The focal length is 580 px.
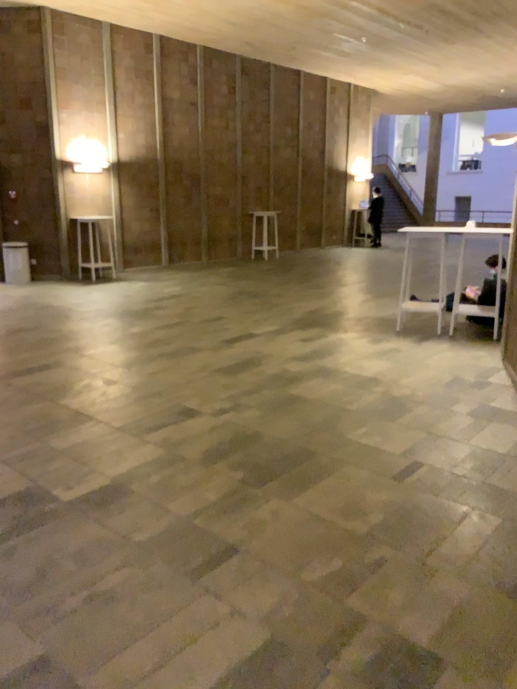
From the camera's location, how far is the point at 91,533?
108 inches

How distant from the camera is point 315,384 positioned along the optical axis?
4910mm

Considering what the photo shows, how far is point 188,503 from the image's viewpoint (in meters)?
3.02

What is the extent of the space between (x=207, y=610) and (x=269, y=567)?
0.36 metres

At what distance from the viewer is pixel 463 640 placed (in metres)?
2.09

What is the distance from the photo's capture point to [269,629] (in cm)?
215

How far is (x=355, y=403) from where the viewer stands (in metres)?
4.48

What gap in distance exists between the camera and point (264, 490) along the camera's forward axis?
3.17 meters

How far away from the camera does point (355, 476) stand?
3322 millimetres

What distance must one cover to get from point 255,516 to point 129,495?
708 millimetres

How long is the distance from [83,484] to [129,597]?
1.03 meters

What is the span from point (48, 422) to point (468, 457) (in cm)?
283

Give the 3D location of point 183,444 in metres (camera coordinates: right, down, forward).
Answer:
(-0.48, 0.70, 3.75)

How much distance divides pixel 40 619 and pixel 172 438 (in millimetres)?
1696

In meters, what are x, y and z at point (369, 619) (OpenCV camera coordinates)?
(0.42, 1.07, 2.19)

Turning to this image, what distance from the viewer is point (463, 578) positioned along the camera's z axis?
2.43 metres

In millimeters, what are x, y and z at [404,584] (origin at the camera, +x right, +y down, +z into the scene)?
(606, 1023, 2391)
